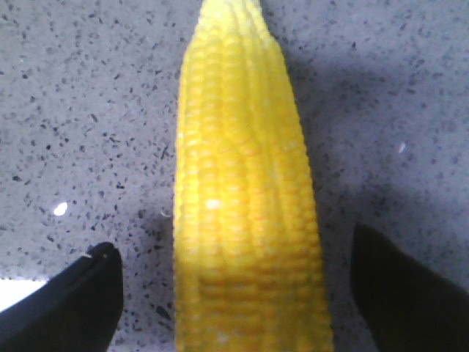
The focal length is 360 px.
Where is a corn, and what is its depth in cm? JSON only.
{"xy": [250, 278], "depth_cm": 9.8}
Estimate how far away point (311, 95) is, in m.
0.158
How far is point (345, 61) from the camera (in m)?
0.162
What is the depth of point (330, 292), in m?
0.147
